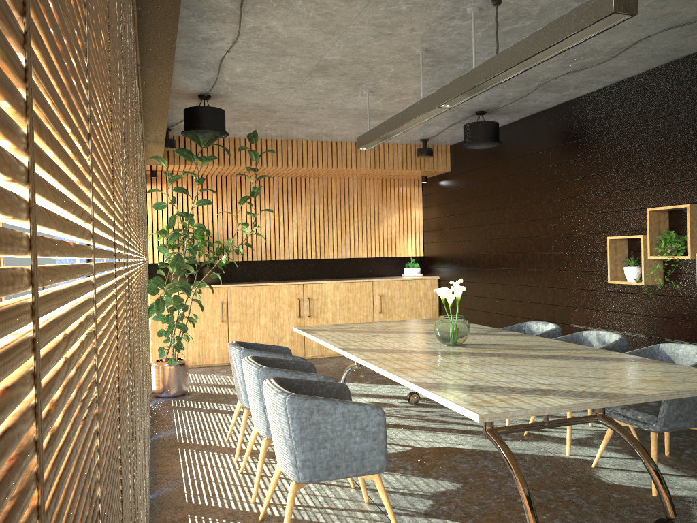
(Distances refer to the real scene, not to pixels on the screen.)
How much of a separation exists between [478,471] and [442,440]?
813 millimetres

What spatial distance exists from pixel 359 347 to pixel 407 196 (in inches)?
257

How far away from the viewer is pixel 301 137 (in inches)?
360

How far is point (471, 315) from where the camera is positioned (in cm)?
964

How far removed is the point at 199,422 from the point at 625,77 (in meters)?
5.73

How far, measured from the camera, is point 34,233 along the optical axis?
0.29 metres

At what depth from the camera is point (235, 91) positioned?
654 centimetres

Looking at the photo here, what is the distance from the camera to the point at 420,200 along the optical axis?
11.2 m

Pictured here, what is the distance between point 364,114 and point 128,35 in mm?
5744

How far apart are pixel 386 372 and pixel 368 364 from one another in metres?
0.35

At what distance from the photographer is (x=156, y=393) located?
7.37 m

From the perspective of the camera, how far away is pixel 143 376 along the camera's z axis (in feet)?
10.8

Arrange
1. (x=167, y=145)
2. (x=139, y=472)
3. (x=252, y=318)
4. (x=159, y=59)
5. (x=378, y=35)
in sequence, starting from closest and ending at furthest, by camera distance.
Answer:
1. (x=139, y=472)
2. (x=159, y=59)
3. (x=378, y=35)
4. (x=167, y=145)
5. (x=252, y=318)

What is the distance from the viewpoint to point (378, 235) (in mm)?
10976

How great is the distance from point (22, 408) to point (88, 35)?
447 mm

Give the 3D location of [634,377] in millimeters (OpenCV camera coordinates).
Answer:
(1689, 686, 3570)

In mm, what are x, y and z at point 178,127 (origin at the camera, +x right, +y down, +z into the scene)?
(-2315, -1833, 8228)

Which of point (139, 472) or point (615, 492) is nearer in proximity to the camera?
point (139, 472)

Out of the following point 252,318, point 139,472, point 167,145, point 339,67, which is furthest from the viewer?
point 252,318

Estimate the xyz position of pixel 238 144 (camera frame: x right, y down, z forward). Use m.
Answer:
(-1.65, -1.76, 9.06)

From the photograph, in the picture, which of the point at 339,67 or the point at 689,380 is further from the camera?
the point at 339,67

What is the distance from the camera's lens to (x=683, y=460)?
4.80 m
